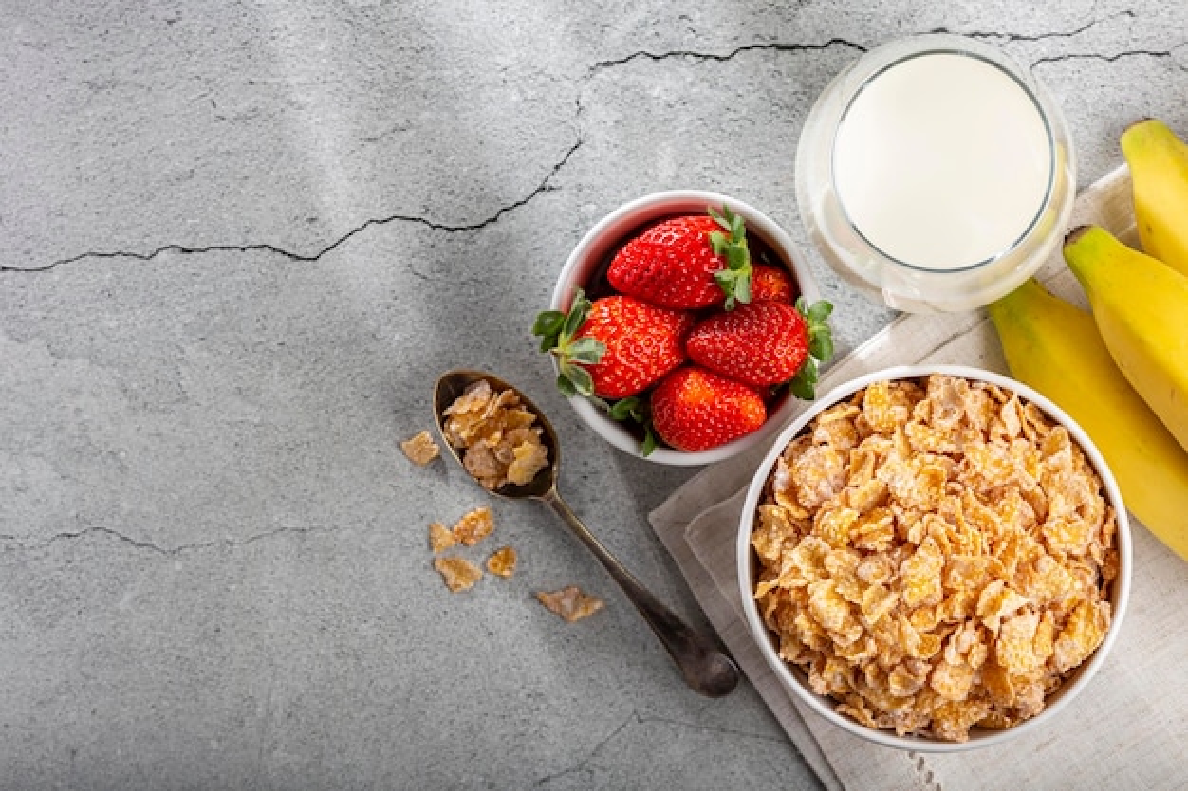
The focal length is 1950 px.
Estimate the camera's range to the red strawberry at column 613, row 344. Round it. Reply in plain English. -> 25 inches or so.
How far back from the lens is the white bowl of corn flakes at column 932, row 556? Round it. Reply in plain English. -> 24 inches from the camera.
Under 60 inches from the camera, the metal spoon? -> Yes.
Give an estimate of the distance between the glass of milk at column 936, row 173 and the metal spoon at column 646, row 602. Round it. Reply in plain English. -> About 7 inches apart.
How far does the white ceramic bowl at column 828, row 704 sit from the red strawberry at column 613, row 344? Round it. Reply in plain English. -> My estimate is 5 inches.
